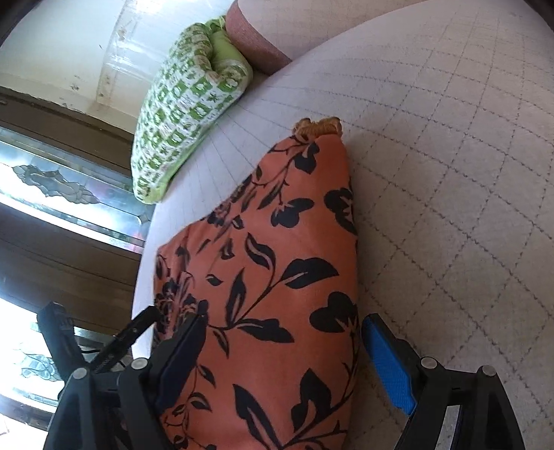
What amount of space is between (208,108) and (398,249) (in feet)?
1.61

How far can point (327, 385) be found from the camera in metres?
0.09

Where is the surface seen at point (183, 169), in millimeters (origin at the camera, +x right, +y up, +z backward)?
(-275, 168, -636)

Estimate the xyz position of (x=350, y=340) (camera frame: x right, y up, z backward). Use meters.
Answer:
(0.038, -0.058, -0.103)

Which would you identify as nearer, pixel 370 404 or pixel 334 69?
pixel 370 404

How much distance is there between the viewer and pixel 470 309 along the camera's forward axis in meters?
0.08

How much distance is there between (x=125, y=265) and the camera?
931 mm

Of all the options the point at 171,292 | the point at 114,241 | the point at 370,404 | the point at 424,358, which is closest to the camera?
the point at 424,358

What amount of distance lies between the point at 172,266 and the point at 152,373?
0.21 metres

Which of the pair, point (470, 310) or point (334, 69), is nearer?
point (470, 310)

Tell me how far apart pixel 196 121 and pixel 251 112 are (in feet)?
0.51

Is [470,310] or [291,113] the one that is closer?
[470,310]

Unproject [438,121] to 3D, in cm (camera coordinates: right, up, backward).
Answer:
(12.5, 8.6, -13.7)

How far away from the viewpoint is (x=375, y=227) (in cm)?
15.1

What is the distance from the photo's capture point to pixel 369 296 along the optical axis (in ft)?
0.44

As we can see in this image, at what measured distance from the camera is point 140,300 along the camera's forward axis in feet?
1.83

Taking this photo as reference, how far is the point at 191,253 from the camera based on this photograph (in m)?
0.23

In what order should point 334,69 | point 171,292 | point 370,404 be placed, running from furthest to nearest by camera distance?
point 334,69, point 171,292, point 370,404

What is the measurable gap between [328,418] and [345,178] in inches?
5.66

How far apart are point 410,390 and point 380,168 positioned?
154mm

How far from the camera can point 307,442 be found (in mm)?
77

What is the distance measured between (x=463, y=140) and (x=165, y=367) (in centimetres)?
21.2

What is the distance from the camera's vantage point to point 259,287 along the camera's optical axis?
0.456 feet
